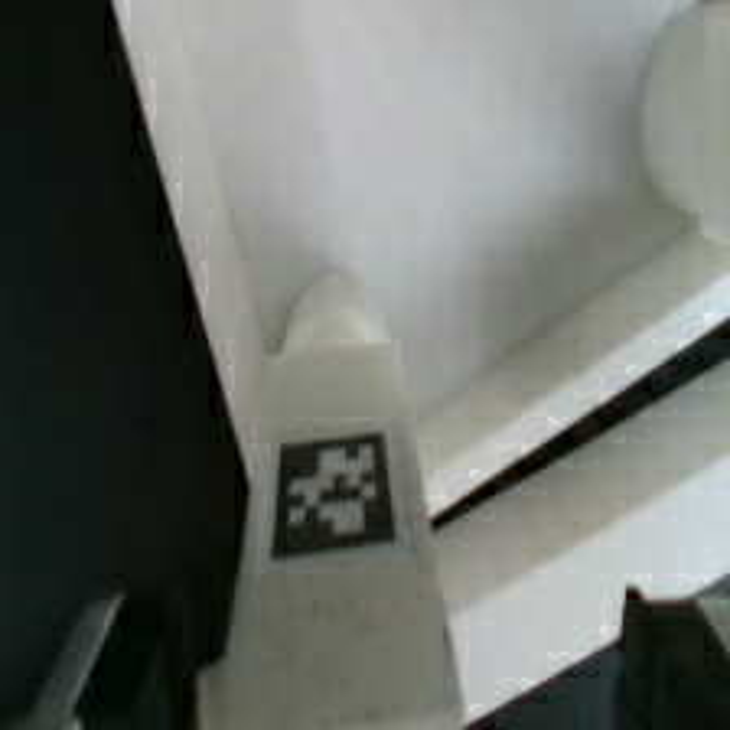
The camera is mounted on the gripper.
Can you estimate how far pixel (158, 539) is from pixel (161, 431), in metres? 0.021 m
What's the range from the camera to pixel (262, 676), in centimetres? 7.0 cm
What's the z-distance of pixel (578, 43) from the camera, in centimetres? 15.1 cm
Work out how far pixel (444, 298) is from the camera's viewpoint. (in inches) 6.3 in
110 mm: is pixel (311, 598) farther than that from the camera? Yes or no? no
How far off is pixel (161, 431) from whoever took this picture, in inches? 6.5 in
